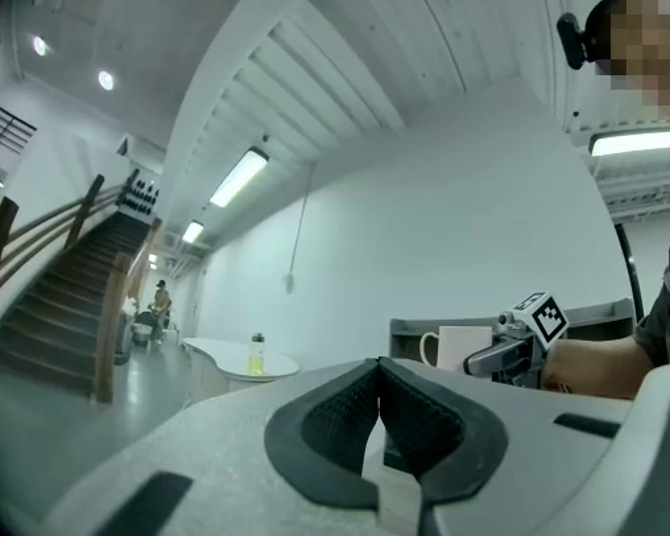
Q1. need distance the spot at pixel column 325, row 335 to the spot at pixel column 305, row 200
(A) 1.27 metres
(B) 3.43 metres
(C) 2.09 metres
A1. (A)

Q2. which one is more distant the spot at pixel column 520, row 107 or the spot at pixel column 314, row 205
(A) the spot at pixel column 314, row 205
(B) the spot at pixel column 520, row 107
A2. (A)

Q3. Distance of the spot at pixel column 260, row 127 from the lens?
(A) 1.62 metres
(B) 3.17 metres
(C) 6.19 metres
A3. (A)

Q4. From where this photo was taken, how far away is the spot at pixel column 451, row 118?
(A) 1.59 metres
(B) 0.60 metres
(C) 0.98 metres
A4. (C)

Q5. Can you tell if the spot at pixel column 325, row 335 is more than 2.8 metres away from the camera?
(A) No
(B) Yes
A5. (A)

